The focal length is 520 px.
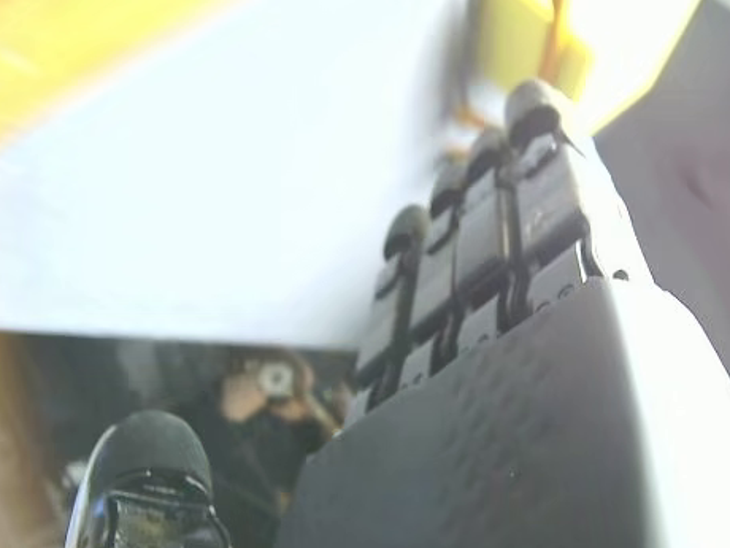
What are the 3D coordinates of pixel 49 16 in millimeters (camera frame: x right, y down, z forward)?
(-63, -52, 113)

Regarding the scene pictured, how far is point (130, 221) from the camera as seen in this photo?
29.8 cm

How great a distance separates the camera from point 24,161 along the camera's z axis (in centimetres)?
23.8

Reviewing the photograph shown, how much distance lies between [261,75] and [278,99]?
0.065 ft

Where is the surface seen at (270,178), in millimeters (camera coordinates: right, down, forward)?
(-59, -60, 342)

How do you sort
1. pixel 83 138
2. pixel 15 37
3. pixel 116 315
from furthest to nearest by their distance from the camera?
pixel 116 315 > pixel 83 138 > pixel 15 37

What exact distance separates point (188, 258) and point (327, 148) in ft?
0.37

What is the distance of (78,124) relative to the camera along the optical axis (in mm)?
241

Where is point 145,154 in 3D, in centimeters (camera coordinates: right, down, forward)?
(-10.8, -5.9, 27.4)

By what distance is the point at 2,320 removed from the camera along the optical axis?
0.29 meters

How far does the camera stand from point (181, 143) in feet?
0.93

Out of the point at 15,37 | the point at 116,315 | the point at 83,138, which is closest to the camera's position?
the point at 15,37

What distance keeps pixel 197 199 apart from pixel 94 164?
64 millimetres

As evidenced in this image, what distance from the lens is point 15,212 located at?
25.1 centimetres

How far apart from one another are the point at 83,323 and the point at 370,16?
0.24m

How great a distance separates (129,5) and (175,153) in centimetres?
17.2

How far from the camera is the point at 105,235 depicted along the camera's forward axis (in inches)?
11.56

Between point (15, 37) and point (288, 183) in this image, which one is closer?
point (15, 37)

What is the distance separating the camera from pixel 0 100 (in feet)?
0.38

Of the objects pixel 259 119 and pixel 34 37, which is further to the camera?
pixel 259 119

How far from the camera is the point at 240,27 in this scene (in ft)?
0.84

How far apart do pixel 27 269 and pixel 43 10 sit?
0.662 feet

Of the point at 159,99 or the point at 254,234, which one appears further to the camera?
the point at 254,234
